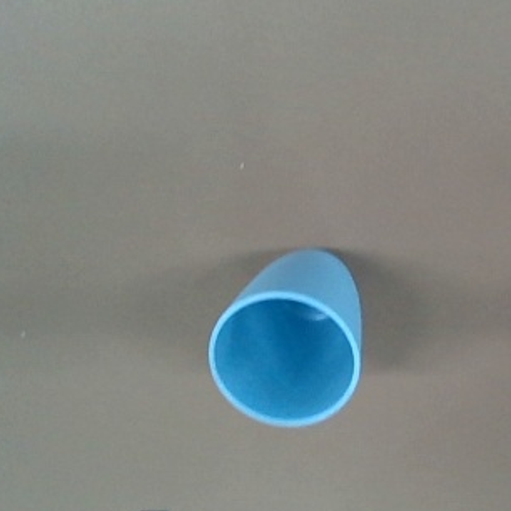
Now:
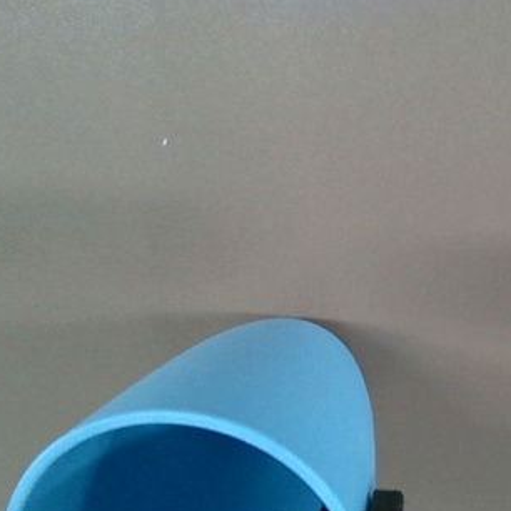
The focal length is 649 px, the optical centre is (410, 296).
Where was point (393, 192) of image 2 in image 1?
[367, 182]
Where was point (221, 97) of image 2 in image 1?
[270, 139]
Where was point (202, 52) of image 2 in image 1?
[258, 116]
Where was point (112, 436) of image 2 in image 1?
[243, 319]
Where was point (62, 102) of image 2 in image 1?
[185, 149]
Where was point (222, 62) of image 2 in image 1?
[269, 121]
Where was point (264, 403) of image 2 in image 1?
[316, 294]
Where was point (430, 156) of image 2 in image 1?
[385, 161]
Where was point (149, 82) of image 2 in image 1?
[231, 134]
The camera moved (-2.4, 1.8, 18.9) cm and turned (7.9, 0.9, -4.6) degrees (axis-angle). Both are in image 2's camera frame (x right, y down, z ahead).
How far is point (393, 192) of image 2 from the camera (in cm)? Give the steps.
In image 1: (367, 182)
Lens distortion: small
Corrected for the turn = (367, 182) rotated by (-7.9, -0.9, 4.6) degrees = (363, 269)
Parallax in y = 269 - 192 = 77 px
Pixels from centre = 269 - 296 = -27 px
Depth = (focal length × move down - pixels from centre × move ahead) / parallax = (649 × 1.8 - (-27) × 18.9) / 77 = (1168.2 - (-510.3)) / 77 = 1678.5 / 77 = 21.8 cm
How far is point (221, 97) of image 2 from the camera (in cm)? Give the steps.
In image 1: (270, 139)
Lens distortion: small
Corrected for the turn = (270, 139) rotated by (-7.9, -0.9, 4.6) degrees = (272, 220)
Parallax in y = 220 - 97 = 123 px
Pixels from centre = 220 - 296 = -76 px
Depth = (focal length × move down - pixels from centre × move ahead) / parallax = (649 × 1.8 - (-76) × 18.9) / 123 = (1168.2 - (-1436.4)) / 123 = 2604.6 / 123 = 21.2 cm
